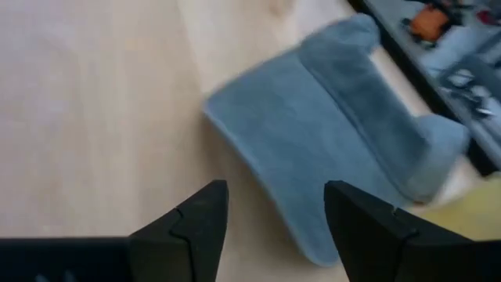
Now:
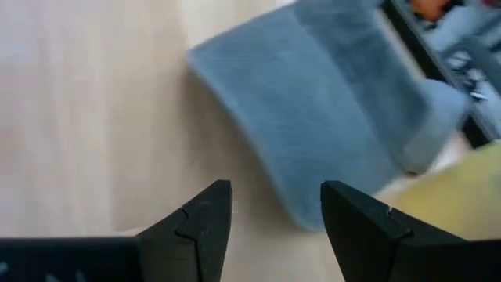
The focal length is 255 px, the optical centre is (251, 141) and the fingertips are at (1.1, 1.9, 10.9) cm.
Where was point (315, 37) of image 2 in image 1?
[318, 80]
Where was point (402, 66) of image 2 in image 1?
[402, 106]
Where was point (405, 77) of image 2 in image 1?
[404, 116]
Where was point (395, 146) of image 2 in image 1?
[399, 180]
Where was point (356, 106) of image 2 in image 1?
[359, 143]
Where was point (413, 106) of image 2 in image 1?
[414, 141]
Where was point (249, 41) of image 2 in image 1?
[258, 90]
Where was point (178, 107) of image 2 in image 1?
[195, 152]
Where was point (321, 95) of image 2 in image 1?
[325, 136]
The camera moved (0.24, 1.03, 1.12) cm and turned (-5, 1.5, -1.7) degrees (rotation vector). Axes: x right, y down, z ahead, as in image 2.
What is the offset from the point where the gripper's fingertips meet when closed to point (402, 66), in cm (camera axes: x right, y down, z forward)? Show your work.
Same point in image 1: (402, 106)
Lens distortion: small
With the camera's turn undone = (402, 106) rotated by (5, -1.5, 1.7) degrees = (397, 88)
Parallax in y = 88 - 66 = 22 px
Pixels from centre = 88 - 141 = -53 px
Depth = (focal length * move down - pixels from centre * move ahead) / parallax = (255 * 1.03 - (-53) * 1.12) / 22 = (262.65 - (-59.36)) / 22 = 322.01 / 22 = 14.6 cm
Right of the camera ~ 8.8 cm
Down from the camera ~ -4.4 cm
Offset = (right, down, depth) - fingertips = (8.8, -4.4, 14.6) - (1.1, 1.9, 10.9) = (7.7, -6.3, 3.7) cm
Between the fingers? no
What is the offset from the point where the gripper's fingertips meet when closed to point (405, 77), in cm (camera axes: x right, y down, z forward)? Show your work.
Same point in image 1: (404, 116)
Lens distortion: small, but the shift is too small to rely on once the turn is undone
Depth by eye ~ 13.6 cm
Right of the camera = (x - centre x) * depth / focal length = (405 - 251) * 13.6 / 255 = 8.2 cm
Down from the camera = (y - centre y) * depth / focal length = (77 - 141) * 13.6 / 255 = -3.4 cm
Offset = (right, down, depth) - fingertips = (8.2, -3.4, 13.6) - (1.1, 1.9, 10.9) = (7.1, -5.3, 2.7) cm
Between the fingers? no
